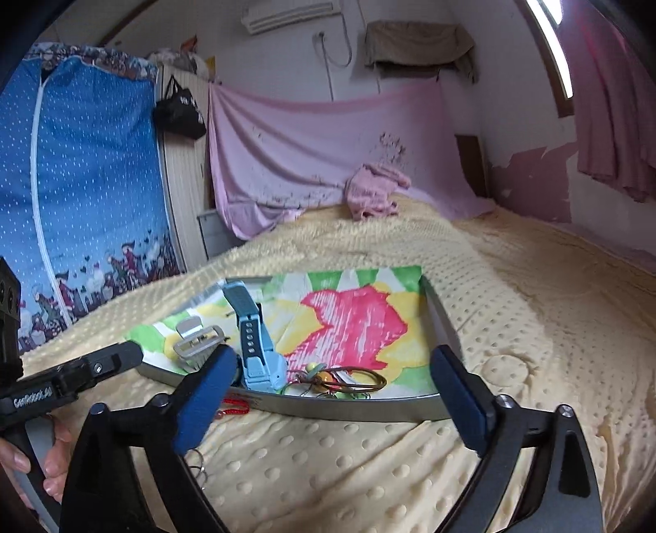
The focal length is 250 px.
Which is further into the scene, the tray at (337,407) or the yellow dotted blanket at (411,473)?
The tray
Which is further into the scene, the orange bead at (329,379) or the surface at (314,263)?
The surface at (314,263)
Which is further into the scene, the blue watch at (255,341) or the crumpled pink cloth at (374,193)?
The crumpled pink cloth
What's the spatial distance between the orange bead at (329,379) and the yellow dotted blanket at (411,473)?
10.9 centimeters
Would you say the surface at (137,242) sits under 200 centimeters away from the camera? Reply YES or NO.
YES
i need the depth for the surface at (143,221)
93.4 centimeters
